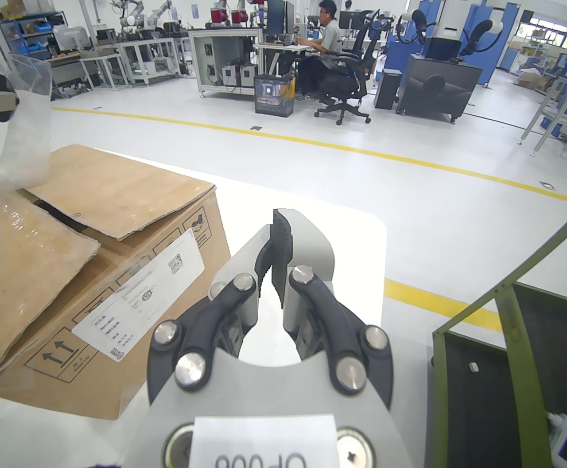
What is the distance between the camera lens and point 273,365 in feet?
0.856

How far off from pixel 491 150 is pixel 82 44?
650.5 centimetres

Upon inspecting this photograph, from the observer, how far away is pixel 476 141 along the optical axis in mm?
2184

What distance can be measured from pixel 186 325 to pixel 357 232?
1.270ft

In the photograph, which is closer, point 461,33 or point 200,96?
point 461,33

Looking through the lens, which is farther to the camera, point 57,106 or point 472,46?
point 57,106

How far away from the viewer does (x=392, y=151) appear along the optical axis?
198.3 centimetres

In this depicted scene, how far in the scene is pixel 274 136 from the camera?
223.2 cm

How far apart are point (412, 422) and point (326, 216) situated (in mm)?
787

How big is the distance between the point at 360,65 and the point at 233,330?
2.910 m

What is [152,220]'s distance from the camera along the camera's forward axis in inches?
7.26

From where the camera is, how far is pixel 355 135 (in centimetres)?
222.7

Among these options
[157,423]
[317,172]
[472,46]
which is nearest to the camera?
[157,423]

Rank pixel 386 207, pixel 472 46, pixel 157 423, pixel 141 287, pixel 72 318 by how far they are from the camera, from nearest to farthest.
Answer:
pixel 157 423 < pixel 72 318 < pixel 141 287 < pixel 386 207 < pixel 472 46

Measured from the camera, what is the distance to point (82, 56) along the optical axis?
348.3 cm

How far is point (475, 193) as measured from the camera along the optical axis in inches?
60.30

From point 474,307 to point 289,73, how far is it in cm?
300.4

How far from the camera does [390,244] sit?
1194mm

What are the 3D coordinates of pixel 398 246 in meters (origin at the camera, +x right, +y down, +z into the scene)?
(0.699, 0.110, 1.189)

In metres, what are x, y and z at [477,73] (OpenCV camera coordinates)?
(2.195, -1.667, 2.050)

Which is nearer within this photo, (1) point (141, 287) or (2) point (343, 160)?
(1) point (141, 287)

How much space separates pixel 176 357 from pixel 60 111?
4.949m

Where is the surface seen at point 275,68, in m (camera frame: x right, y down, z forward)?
(-0.004, -2.003, 2.612)
